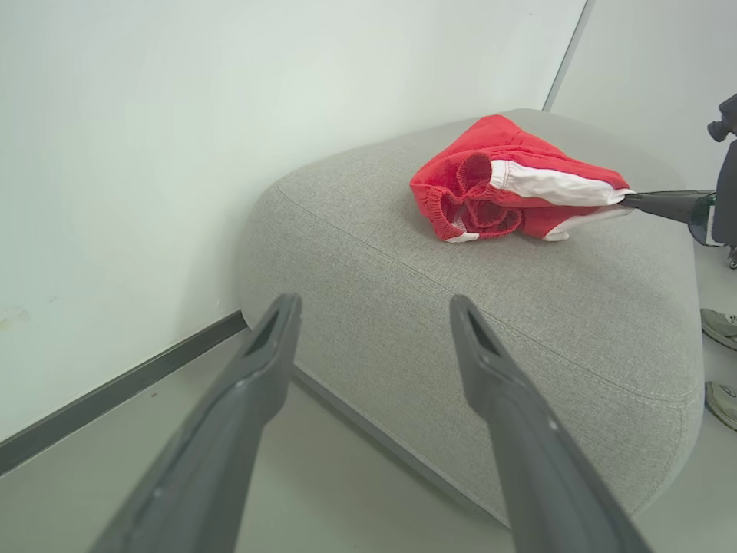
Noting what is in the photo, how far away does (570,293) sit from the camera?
366 mm

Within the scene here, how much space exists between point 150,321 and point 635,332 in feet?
1.901

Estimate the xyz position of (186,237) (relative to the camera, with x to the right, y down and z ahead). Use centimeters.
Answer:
(-23.9, -5.1, 49.4)

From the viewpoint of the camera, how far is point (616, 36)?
3.622ft

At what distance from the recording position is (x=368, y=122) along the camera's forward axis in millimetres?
667

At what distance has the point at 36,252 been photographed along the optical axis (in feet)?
1.158

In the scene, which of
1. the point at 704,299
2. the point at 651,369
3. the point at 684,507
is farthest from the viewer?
the point at 704,299

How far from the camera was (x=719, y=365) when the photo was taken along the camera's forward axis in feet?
2.793

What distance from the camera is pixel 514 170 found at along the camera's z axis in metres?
0.345

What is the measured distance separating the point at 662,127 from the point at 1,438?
1.631 meters

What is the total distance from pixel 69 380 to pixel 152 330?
0.112 meters

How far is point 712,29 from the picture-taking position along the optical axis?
96.4 centimetres

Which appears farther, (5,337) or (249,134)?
(249,134)

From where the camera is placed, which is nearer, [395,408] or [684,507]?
[395,408]

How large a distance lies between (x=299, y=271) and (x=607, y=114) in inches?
49.33

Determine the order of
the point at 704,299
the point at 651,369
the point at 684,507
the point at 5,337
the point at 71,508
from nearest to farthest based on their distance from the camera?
the point at 651,369
the point at 5,337
the point at 71,508
the point at 684,507
the point at 704,299

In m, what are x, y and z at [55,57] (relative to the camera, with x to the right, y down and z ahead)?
(-0.252, -0.177, 0.295)

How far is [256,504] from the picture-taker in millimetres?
461

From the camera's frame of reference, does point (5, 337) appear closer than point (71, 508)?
Yes

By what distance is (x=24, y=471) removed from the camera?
1.430 ft

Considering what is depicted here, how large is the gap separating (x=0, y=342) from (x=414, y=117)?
0.736m

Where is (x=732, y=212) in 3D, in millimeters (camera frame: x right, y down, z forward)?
(293, -52, 289)

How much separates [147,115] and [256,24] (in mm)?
158
